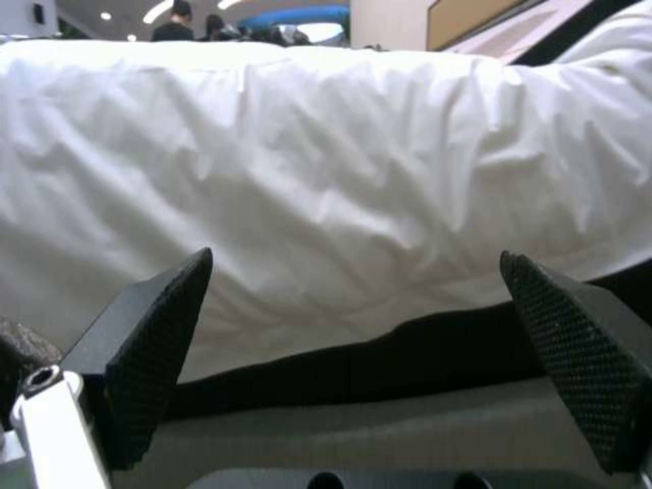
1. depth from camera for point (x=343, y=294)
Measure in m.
Estimated at 0.373 m.
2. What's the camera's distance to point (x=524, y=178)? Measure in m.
Somewhere near 0.389 m.
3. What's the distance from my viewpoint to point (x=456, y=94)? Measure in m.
Roughly 0.400 m from the viewpoint.
